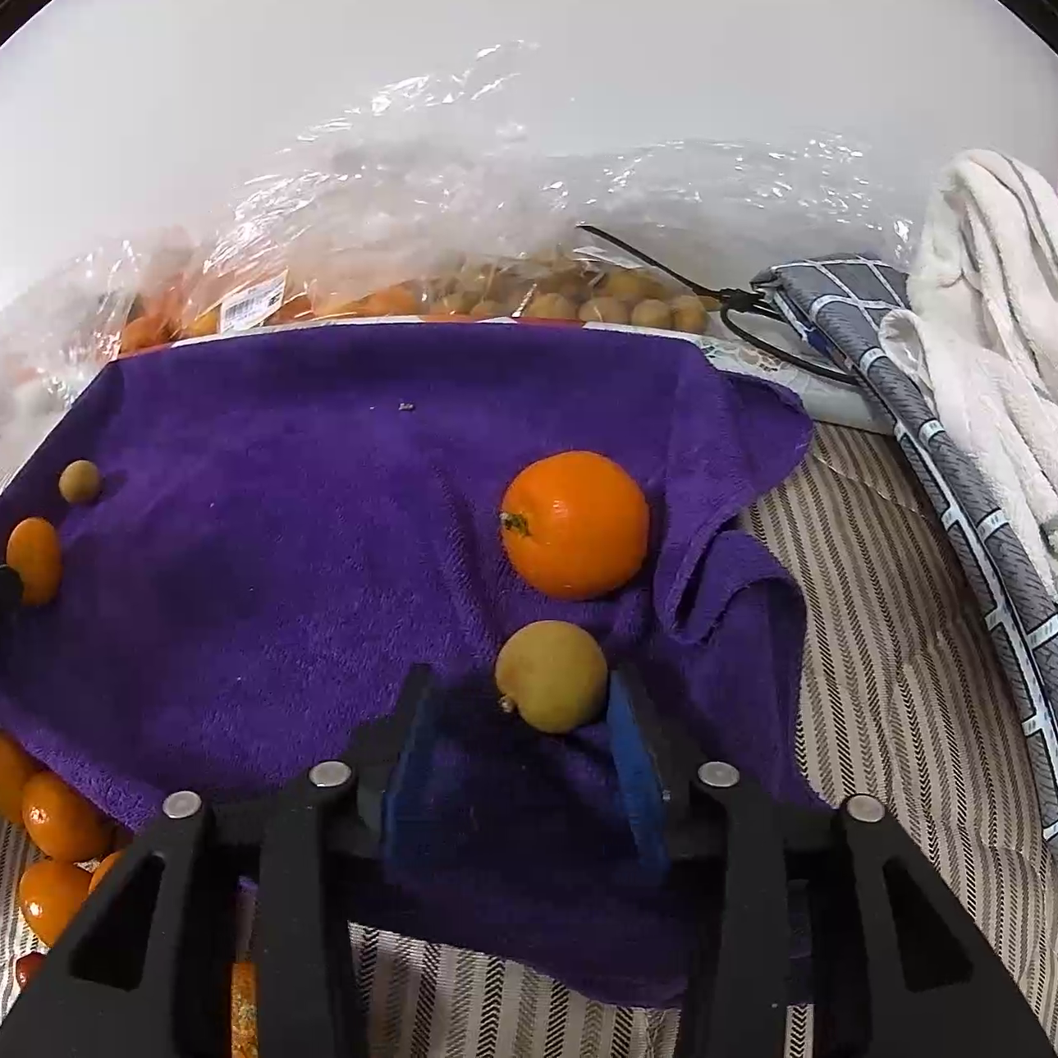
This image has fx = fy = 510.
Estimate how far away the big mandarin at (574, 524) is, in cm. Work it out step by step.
Actual size: about 4.0 cm
Opposite edges: (574, 451), (574, 600)
Size in the image = 600 - 451 = 149 px
Distance = focal length * actual size / size in the image = 510 * 4.0 / 149 = 13.7 cm
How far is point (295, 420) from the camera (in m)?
0.213
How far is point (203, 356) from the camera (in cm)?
21.7
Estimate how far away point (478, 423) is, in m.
0.202
